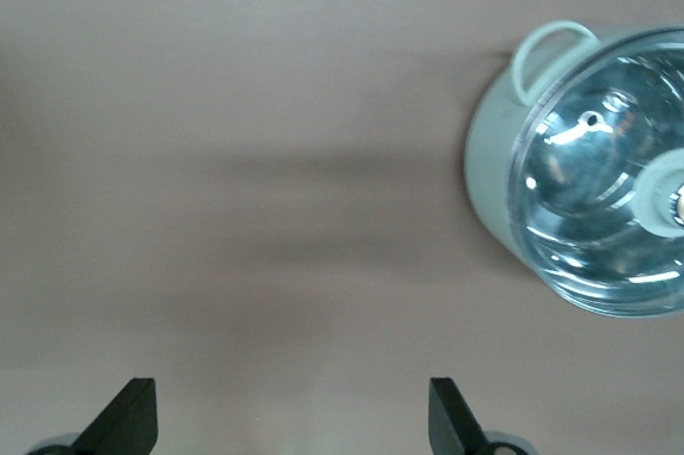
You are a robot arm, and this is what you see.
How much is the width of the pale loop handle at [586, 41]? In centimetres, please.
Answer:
4.0
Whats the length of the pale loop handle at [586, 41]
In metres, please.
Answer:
0.067
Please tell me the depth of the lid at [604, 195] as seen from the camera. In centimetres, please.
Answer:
46.0
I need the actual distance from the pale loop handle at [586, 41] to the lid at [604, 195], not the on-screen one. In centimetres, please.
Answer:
16.9
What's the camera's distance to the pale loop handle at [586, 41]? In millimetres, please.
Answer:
364
